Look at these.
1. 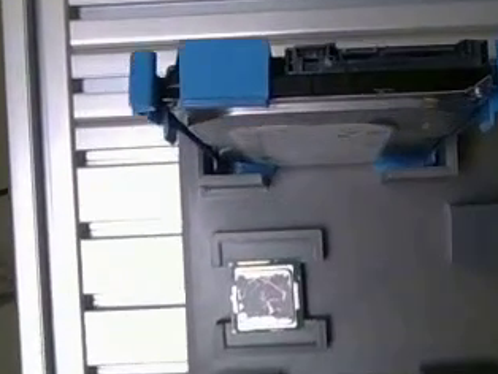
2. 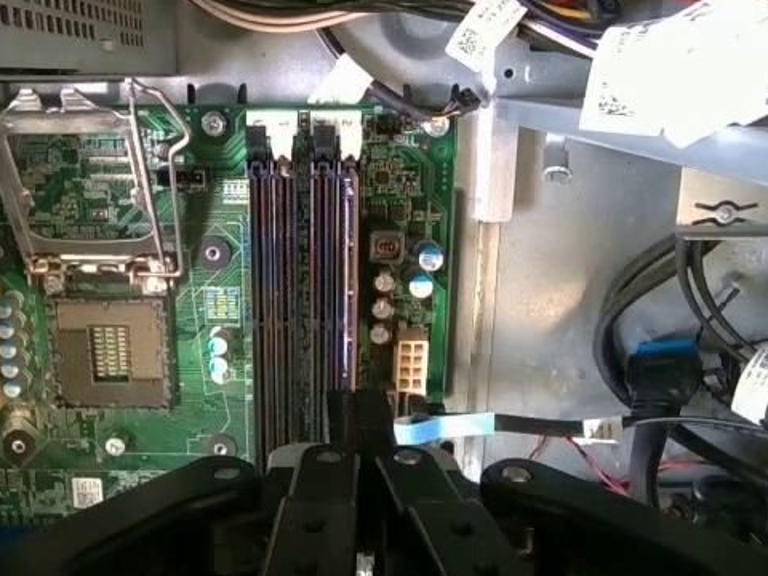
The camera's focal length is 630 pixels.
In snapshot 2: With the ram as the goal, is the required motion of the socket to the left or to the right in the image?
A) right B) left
A) right
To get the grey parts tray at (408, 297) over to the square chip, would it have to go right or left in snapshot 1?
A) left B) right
A) left
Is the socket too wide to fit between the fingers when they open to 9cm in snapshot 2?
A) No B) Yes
A) No
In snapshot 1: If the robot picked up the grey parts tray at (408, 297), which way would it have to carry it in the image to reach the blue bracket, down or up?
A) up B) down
A) up
